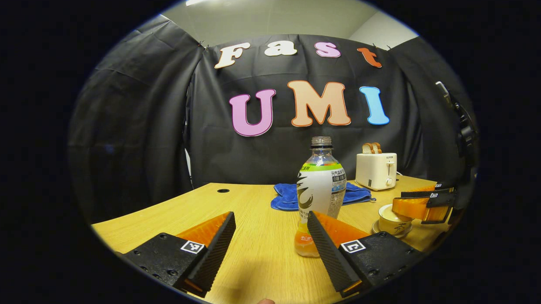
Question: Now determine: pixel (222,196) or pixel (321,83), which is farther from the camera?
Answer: pixel (321,83)

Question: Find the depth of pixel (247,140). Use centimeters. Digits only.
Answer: 75.2

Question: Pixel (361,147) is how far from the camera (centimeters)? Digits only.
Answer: 65.8

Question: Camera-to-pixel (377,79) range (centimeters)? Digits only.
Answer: 61.8

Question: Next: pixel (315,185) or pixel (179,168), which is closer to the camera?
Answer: pixel (315,185)

